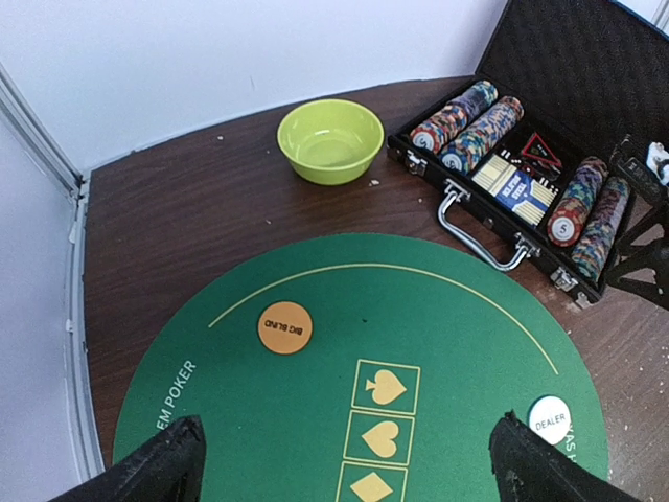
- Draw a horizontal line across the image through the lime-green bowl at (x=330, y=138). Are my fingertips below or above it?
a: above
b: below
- b: below
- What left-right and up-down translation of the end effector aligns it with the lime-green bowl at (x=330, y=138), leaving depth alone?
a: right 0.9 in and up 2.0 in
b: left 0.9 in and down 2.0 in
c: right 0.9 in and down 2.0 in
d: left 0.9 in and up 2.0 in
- d: left 0.9 in and up 2.0 in
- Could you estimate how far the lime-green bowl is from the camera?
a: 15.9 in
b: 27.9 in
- a: 15.9 in
